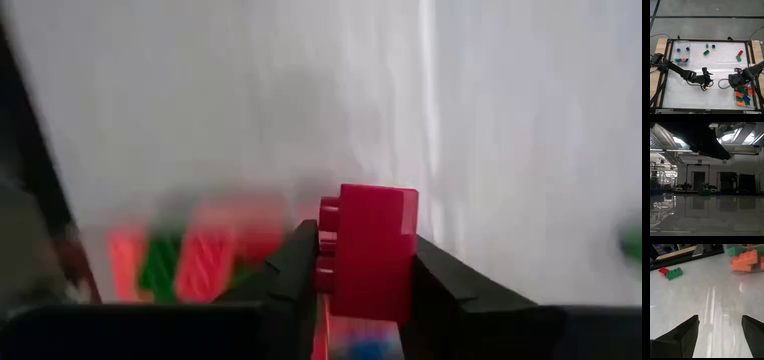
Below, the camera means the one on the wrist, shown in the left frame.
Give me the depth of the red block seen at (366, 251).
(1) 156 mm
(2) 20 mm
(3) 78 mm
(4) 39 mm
(3)

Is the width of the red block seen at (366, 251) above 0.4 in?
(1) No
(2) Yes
(2)

